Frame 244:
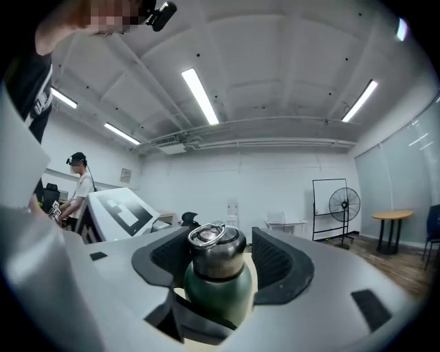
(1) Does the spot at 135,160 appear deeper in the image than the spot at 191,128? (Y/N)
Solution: Y
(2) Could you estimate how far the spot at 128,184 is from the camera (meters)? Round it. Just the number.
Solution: 3.5
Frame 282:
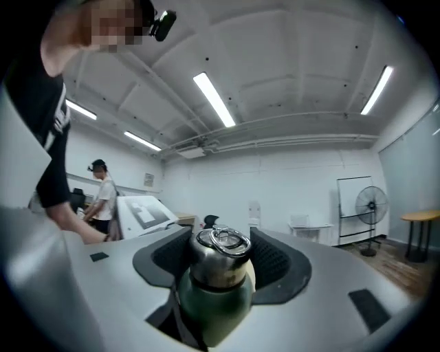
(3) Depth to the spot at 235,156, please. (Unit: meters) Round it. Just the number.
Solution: 3.2
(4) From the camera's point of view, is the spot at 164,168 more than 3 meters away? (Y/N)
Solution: Y
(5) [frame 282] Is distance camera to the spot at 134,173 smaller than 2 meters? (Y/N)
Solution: N
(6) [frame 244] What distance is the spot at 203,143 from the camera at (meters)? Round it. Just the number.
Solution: 2.9
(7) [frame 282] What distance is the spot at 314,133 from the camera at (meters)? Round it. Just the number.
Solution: 2.2
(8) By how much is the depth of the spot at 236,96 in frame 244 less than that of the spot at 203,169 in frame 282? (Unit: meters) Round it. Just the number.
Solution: 1.4
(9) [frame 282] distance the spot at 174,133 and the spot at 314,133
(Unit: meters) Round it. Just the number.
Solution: 4.3
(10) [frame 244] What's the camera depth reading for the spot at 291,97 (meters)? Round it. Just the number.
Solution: 2.0
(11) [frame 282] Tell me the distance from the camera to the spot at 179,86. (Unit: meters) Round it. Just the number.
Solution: 1.8
